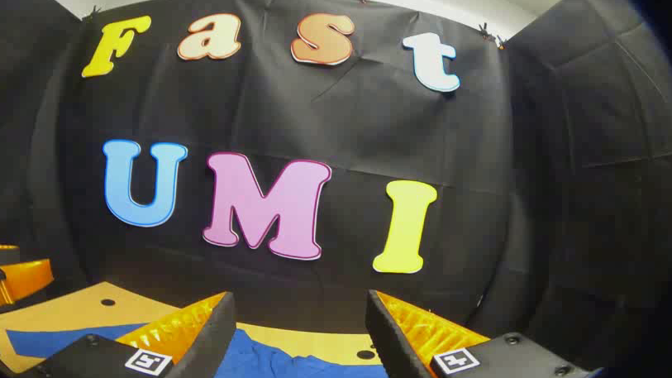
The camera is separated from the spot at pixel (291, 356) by 23.8 inches.
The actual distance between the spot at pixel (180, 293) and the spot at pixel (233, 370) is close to 15.5 inches.
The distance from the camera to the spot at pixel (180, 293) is 28.7 inches.
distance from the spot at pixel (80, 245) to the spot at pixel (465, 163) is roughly 58.2 inches
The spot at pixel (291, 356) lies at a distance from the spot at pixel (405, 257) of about 18.5 inches.
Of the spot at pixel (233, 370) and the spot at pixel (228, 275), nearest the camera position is the spot at pixel (233, 370).
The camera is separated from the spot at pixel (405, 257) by 30.1 inches.
